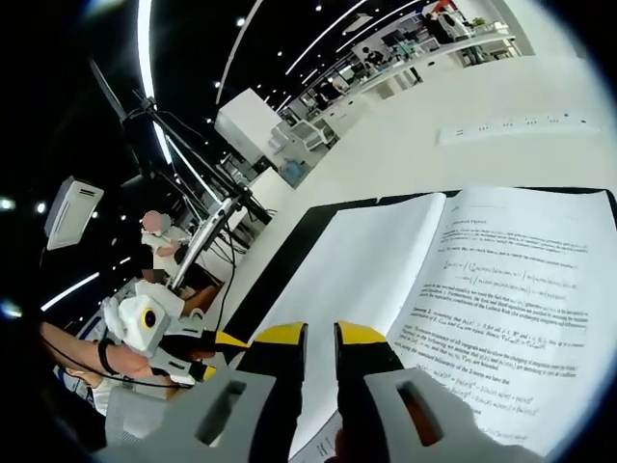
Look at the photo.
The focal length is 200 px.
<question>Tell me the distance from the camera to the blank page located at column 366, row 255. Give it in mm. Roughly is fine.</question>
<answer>205</answer>
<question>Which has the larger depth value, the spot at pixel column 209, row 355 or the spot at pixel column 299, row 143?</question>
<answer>spot at pixel column 299, row 143</answer>
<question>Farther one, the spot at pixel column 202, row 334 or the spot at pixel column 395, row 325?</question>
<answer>spot at pixel column 202, row 334</answer>
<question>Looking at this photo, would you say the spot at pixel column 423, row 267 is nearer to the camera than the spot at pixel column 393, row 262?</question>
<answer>Yes.</answer>
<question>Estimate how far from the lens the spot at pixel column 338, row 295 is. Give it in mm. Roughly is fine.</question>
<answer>194</answer>
